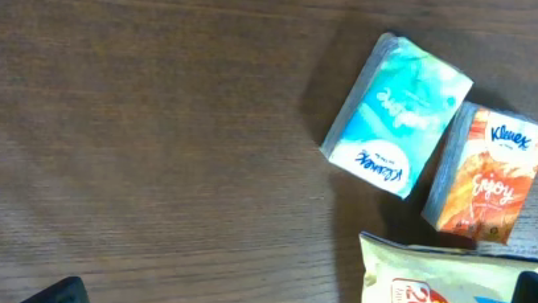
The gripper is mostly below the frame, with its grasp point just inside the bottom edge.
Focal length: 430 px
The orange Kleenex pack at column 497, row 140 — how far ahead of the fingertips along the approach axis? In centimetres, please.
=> 14.3
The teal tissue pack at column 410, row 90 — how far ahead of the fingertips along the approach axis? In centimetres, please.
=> 14.2
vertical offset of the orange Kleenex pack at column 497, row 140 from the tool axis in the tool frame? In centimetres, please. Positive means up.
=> -2.9
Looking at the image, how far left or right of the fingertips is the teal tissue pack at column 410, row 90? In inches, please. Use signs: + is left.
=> -2.2
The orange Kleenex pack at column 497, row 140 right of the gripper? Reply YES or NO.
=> YES.
